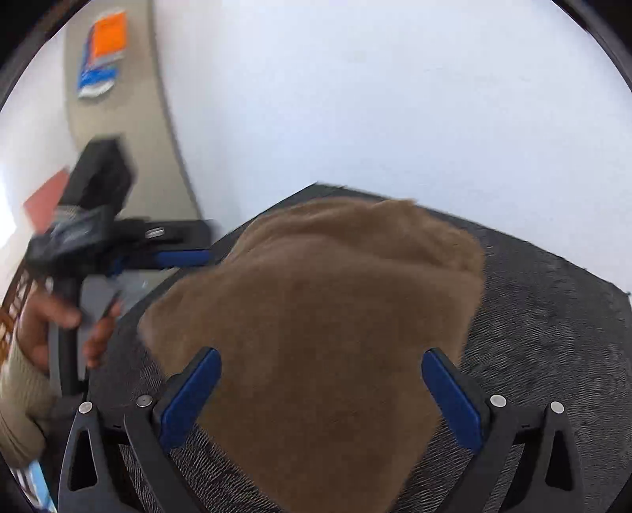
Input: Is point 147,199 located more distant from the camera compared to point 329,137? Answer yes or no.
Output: yes
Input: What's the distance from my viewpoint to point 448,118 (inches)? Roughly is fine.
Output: 11
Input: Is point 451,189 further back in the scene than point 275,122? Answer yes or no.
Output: no
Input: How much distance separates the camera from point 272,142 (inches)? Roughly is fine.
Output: 20
